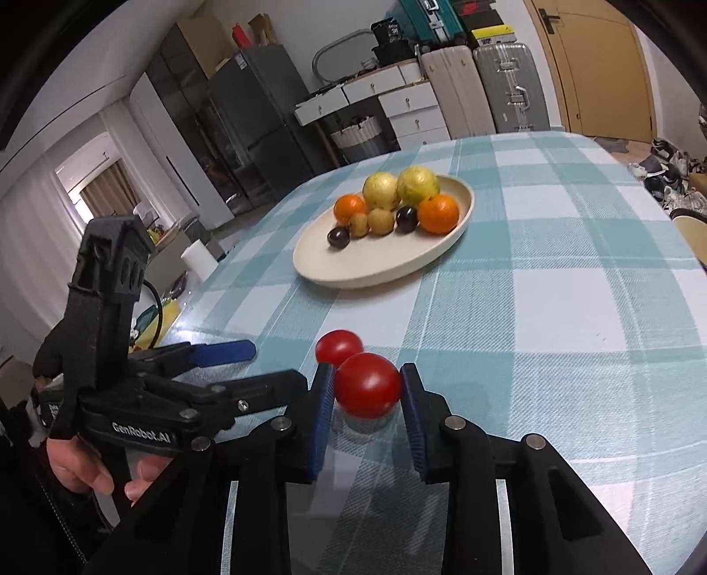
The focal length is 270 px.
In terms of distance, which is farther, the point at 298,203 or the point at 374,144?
the point at 374,144

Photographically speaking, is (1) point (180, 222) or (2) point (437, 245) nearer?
(2) point (437, 245)

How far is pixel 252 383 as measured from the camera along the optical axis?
0.394ft

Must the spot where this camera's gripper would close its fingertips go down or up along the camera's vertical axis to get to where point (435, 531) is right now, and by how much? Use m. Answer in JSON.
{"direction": "down", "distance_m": 0.069}

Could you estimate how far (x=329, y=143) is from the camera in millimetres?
1786

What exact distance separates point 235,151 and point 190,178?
849 millimetres

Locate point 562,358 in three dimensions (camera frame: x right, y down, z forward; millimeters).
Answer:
(111, 30, 123)

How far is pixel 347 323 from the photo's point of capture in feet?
0.707

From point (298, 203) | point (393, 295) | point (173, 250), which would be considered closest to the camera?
point (393, 295)

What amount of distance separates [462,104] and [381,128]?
2.024 feet

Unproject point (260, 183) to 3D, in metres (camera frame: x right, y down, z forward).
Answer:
(-1.015, -1.172, 2.271)

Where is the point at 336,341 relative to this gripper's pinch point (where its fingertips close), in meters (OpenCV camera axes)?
(-0.019, -0.015, 0.035)

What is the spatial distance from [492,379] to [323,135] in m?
2.122

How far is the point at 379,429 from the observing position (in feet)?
0.472

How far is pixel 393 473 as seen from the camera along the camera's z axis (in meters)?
0.123

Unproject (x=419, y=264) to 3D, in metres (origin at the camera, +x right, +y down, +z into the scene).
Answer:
(0.039, -0.031, 0.200)

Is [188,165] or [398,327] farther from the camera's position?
[188,165]

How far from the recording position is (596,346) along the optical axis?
115 millimetres

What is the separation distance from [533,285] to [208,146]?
292.9 cm

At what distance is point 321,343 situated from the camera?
0.168 m

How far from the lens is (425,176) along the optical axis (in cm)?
25.5

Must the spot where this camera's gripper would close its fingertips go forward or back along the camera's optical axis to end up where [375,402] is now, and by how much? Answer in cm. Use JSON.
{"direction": "back", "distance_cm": 1.9}

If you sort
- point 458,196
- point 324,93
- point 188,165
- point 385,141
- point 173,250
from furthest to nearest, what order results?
point 188,165, point 385,141, point 324,93, point 173,250, point 458,196

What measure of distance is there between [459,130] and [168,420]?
1783mm

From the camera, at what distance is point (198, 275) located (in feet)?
2.119

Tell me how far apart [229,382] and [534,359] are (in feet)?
0.531

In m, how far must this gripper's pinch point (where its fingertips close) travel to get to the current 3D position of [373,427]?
0.038
